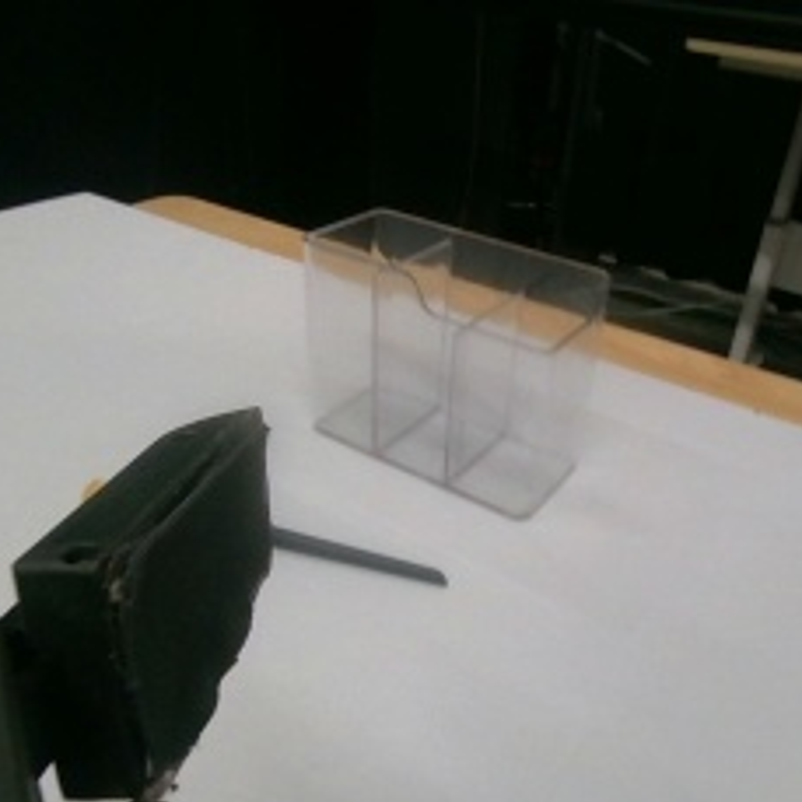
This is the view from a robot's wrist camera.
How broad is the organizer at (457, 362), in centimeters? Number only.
13.3
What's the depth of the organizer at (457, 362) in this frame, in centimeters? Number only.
31.6
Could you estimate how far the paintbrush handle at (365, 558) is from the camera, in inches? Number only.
12.2
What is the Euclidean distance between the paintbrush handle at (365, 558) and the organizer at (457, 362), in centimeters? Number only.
8.8
